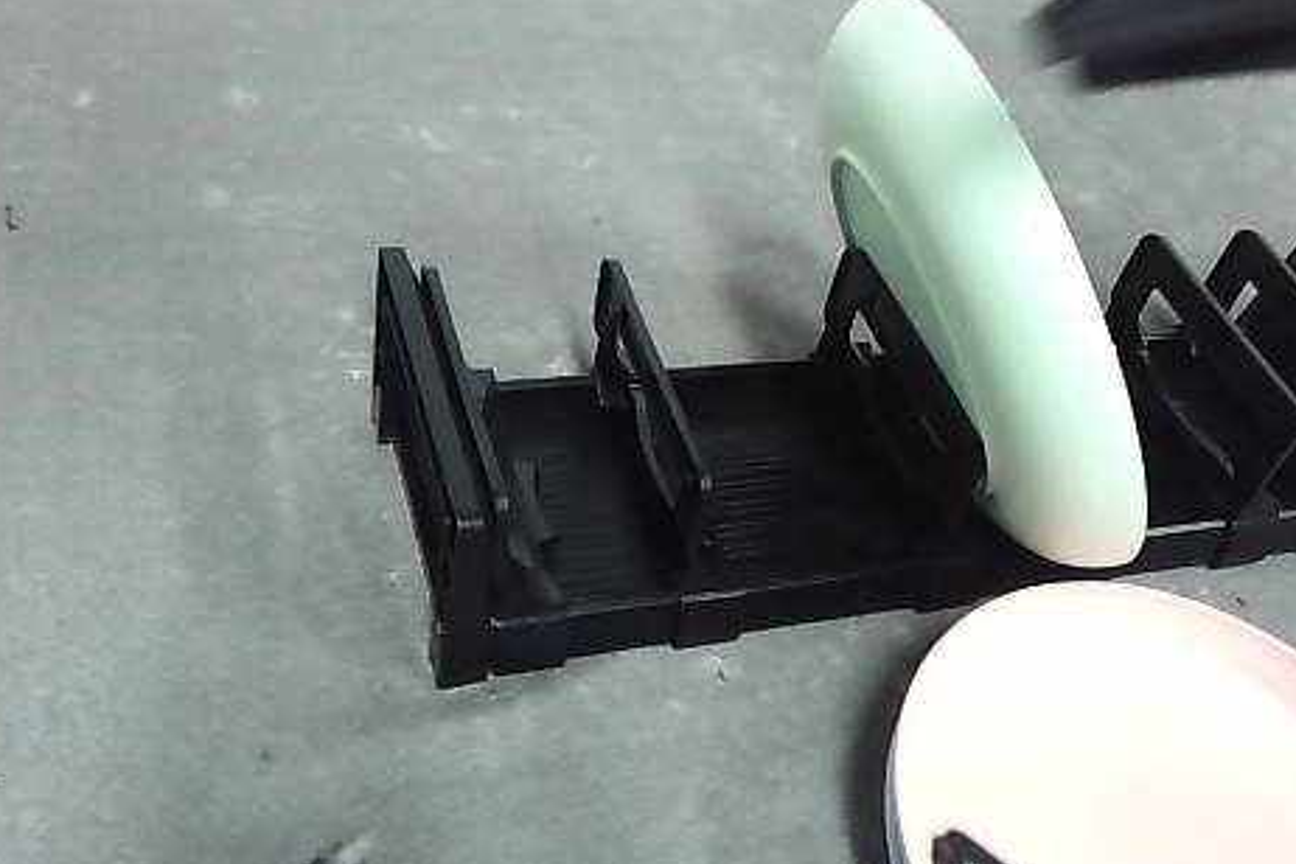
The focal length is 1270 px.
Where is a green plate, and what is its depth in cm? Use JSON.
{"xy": [983, 276], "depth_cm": 34.1}
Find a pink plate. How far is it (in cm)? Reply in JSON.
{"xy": [1213, 837], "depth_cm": 41.2}
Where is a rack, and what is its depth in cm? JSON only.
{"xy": [691, 489], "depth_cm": 38.6}
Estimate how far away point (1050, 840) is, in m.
0.401
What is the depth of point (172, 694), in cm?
37.8
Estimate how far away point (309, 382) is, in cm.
46.7
